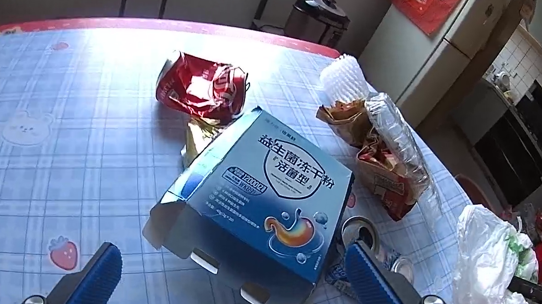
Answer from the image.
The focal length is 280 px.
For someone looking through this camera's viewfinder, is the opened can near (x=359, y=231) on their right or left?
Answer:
right
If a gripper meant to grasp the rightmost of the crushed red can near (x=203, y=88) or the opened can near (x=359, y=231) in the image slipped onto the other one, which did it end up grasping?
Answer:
the crushed red can
